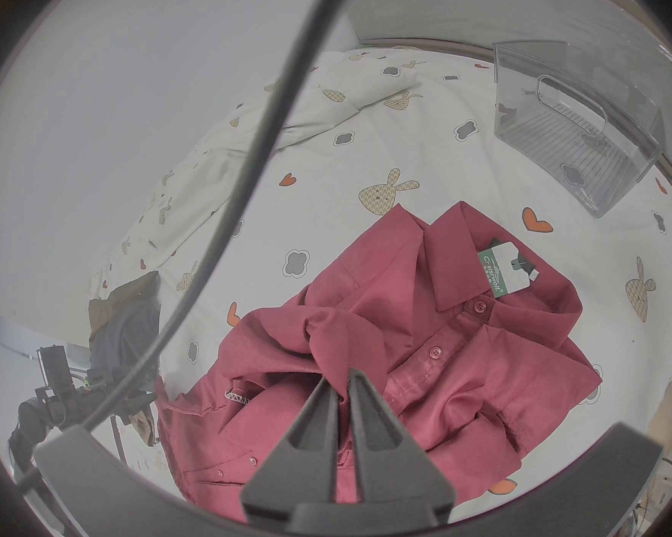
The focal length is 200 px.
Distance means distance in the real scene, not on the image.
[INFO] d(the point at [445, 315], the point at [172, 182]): 970 mm.
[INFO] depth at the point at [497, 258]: 161 mm.
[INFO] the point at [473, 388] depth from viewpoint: 127 mm.
